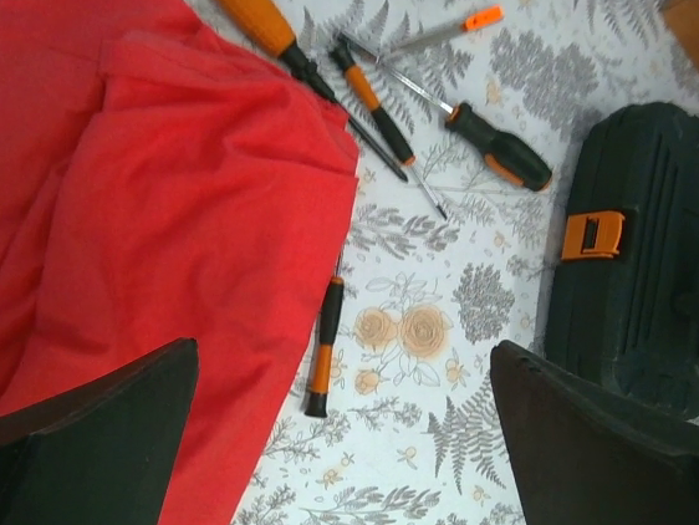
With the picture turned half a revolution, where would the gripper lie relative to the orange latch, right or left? right
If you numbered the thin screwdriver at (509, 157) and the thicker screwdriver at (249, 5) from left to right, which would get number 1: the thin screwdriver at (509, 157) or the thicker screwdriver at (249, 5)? the thicker screwdriver
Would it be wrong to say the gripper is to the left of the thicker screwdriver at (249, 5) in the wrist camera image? yes
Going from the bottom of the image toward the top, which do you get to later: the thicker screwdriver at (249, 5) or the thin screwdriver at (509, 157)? the thicker screwdriver
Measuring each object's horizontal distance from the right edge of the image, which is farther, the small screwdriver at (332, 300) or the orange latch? the small screwdriver
